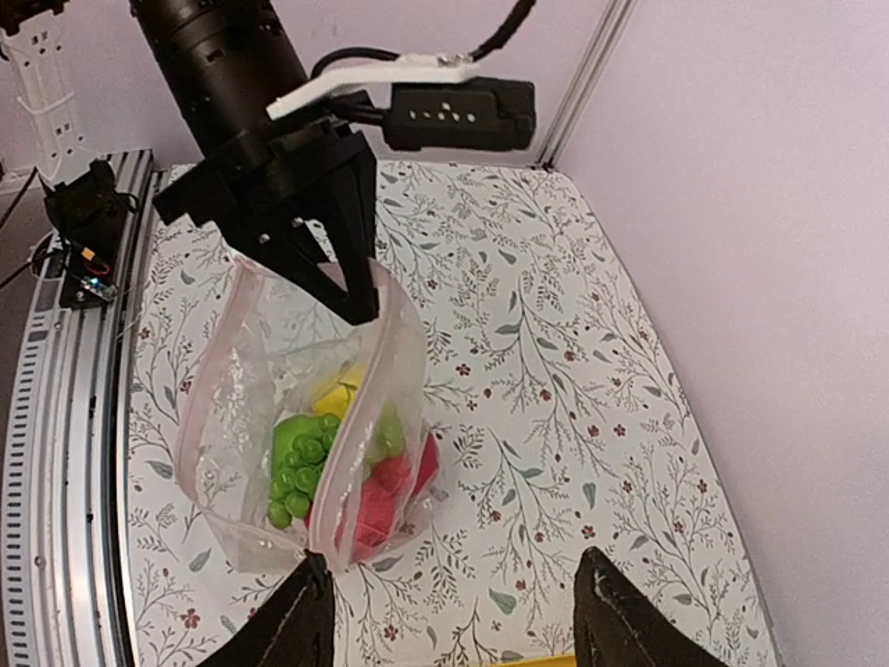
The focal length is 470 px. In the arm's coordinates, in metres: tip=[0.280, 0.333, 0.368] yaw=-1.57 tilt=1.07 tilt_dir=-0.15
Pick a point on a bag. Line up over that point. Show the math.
Bag: pixel (282, 360)
Going straight down, the gripper lands at: (351, 608)
Error right in the picture ≈ -0.065 m
Error up in the picture ≈ 0.138 m
Picture right, in the arm's axes = (cos(yaw), sin(yaw)) = (cos(-1.57), sin(-1.57)) = (0.001, -1.000)
Picture up, in the arm's axes = (-sin(yaw), cos(yaw)) = (1.000, 0.001)
Move = error right * picture right + error up * picture up = -0.065 * (0.001, -1.000) + 0.138 * (1.000, 0.001) = (0.138, 0.065) m
Target = tip + move = (0.280, 0.333) + (0.138, 0.065) = (0.418, 0.398) m
Distance to move = sqrt(0.138^2 + 0.065^2) = 0.153 m
Lined up already (within 0.02 m)? 0.153 >= 0.02, so no
